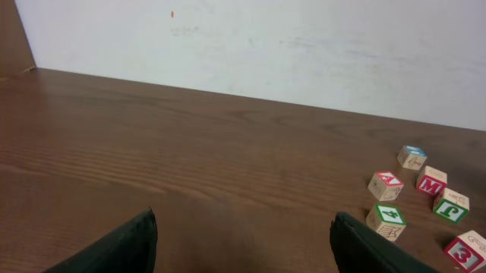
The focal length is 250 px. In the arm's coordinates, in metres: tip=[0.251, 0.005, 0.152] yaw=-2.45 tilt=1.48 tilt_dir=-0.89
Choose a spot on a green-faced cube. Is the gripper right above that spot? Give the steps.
Green-faced cube: at (451, 203)
Going straight down, the gripper lands: below the picture
Error right in the picture ≈ 0.299 m
Error up in the picture ≈ 0.170 m
Picture right, in the arm's axes = (cos(yaw), sin(yaw)) = (cos(-2.45), sin(-2.45)) = (-0.770, -0.638)
Picture up, in the arm's axes = (-sin(yaw), cos(yaw)) = (0.638, -0.770)
Move = error right × picture right + error up × picture up = 0.299 × (-0.770, -0.638) + 0.170 × (0.638, -0.770) = (-0.122, -0.322) m
Target = tip + move = (0.251, 0.005) + (-0.122, -0.322) = (0.129, -0.317) m
Distance to move = √((-0.122)² + (-0.322)²) = 0.344 m
Lined up (within 0.02 m)? 0.344 ≥ 0.02, so no
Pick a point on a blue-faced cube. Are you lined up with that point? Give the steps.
Blue-faced cube: at (412, 155)
Going straight down, the gripper lands: below the picture
Error right in the picture ≈ 0.308 m
Error up in the picture ≈ 0.278 m
Picture right, in the arm's axes = (cos(yaw), sin(yaw)) = (cos(-2.45), sin(-2.45)) = (-0.770, -0.638)
Picture up, in the arm's axes = (-sin(yaw), cos(yaw)) = (0.638, -0.770)
Move = error right × picture right + error up × picture up = 0.308 × (-0.770, -0.638) + 0.278 × (0.638, -0.770) = (-0.060, -0.411) m
Target = tip + move = (0.251, 0.005) + (-0.060, -0.411) = (0.191, -0.406) m
Distance to move = √((-0.060)² + (-0.411)²) = 0.415 m
Lined up (within 0.02 m)? 0.415 ≥ 0.02, so no
